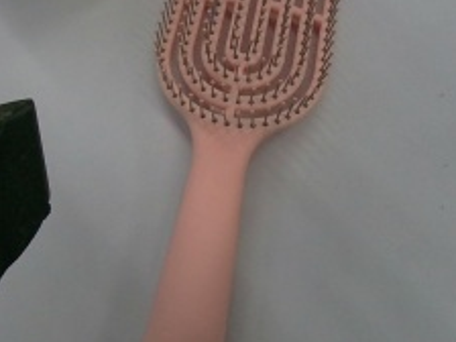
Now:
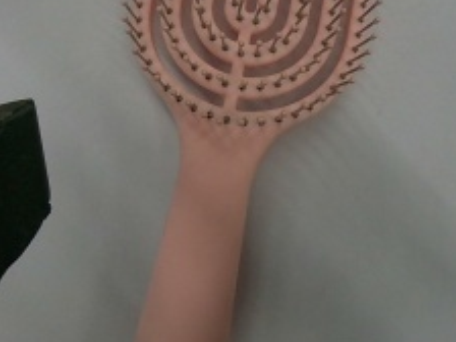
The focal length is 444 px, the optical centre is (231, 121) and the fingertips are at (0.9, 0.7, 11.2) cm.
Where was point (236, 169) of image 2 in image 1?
[234, 159]
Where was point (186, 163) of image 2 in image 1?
[196, 157]
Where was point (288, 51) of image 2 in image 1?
[271, 78]
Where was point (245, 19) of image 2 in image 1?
[239, 57]
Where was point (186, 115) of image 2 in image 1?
[197, 120]
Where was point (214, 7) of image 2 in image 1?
[217, 49]
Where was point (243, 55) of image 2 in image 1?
[238, 81]
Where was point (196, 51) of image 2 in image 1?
[204, 78]
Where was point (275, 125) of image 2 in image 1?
[263, 128]
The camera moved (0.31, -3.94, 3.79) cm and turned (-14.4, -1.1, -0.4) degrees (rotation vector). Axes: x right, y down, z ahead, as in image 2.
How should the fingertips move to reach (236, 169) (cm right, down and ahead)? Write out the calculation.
In image 1: (234, 159)
Lens distortion: small
Corrected for the turn = (234, 159) rotated by (14.4, 1.1, 0.4) degrees = (243, 47)
Disparity in y = 47 - 169 = -122 px
Pixels from centre = 47 - 121 = -74 px
Depth = (focal length · move down - pixels from centre · move ahead) / disparity = (444 · (-3.94) - (-74) · 3.79) / (-122) = (-1749.36 - (-280.46)) / (-122) = -1468.9 / (-122) = 12.0 cm
Right of the camera = (x - centre x) · depth / focal length = (236 - 231) · 12.0 / 444 = 0.1 cm
Down from the camera = (y - centre y) · depth / focal length = (169 - 121) · 12.0 / 444 = 1.3 cm
Offset = (right, down, depth) - fingertips = (0.1, 1.3, 12.0) - (0.9, 0.7, 11.2) = (-0.8, 0.6, 0.8) cm
Would the fingertips close on that exact spot? maybe
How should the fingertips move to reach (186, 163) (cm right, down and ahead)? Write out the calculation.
In image 1: (196, 157)
Lens distortion: small
Corrected for the turn = (196, 157) rotated by (14.4, 1.1, 0.4) degrees = (204, 44)
Disparity in y = 44 - 163 = -119 px
Pixels from centre = 44 - 121 = -77 px
Depth = (focal length · move down - pixels from centre · move ahead) / disparity = (444 · (-3.94) - (-77) · 3.79) / (-119) = (-1749.36 - (-291.83)) / (-119) = -1457.53 / (-119) = 12.2 cm
Right of the camera = (x - centre x) · depth / focal length = (186 - 231) · 12.2 / 444 = -1.2 cm
Down from the camera = (y - centre y) · depth / focal length = (163 - 121) · 12.2 / 444 = 1.2 cm
Offset = (right, down, depth) - fingertips = (-1.2, 1.2, 12.2) - (0.9, 0.7, 11.2) = (-2.1, 0.5, 1.0) cm
Would the fingertips close on that exact spot? maybe
